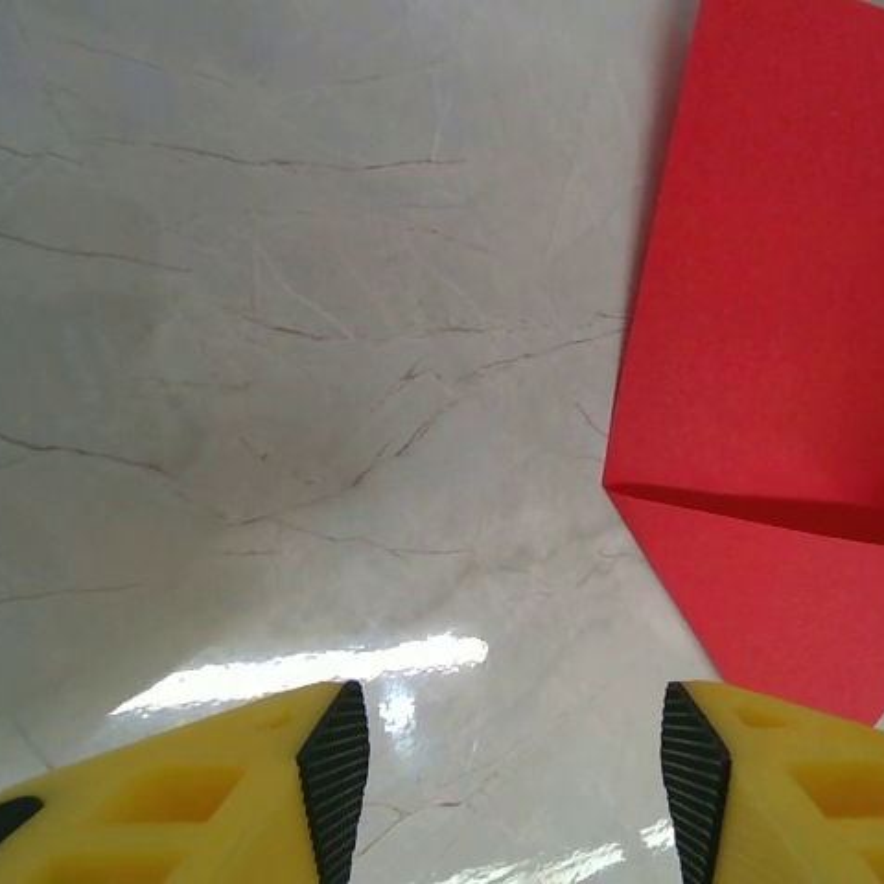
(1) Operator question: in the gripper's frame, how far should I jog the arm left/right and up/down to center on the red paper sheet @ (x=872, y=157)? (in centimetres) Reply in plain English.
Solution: The in-plane displacement from the gripper axis to the red paper sheet @ (x=872, y=157) amounts to 7.2cm to the right and 6.1cm up.
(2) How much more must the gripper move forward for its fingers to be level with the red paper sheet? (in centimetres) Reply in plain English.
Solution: Only counting the approach direction, the red paper sheet is forward of the fingertip plane by 8.4cm.
